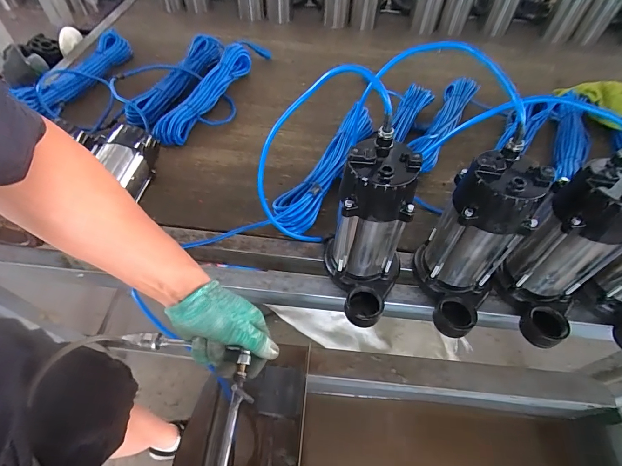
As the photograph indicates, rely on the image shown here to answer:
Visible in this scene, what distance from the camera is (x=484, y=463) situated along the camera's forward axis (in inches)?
22.55

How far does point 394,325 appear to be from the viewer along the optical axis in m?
1.230

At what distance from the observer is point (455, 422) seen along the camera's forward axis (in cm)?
62.0

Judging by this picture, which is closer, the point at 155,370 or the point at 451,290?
the point at 451,290

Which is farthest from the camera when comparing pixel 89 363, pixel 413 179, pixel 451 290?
pixel 89 363

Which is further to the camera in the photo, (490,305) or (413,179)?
(490,305)

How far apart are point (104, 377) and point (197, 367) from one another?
28.05 inches

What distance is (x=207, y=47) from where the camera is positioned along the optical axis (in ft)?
3.076

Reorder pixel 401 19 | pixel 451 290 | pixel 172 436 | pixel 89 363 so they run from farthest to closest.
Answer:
pixel 401 19, pixel 172 436, pixel 89 363, pixel 451 290

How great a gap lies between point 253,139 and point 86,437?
62.3 cm

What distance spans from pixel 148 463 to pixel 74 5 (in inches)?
58.92

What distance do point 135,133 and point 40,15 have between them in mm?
1021

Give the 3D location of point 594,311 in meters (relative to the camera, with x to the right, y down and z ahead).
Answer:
(0.450, 0.125, 0.552)

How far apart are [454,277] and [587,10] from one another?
1.117m

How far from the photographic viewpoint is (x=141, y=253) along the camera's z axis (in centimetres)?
38.0

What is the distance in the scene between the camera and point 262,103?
2.915ft

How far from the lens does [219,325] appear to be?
0.404 meters

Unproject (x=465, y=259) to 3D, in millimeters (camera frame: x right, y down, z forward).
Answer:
(225, 38, 507)

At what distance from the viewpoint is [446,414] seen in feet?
2.073

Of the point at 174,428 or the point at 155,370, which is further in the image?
the point at 155,370

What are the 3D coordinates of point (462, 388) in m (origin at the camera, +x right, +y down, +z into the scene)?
(0.213, 0.219, 0.488)

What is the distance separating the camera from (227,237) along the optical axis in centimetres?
61.5

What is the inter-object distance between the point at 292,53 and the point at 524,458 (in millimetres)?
1100
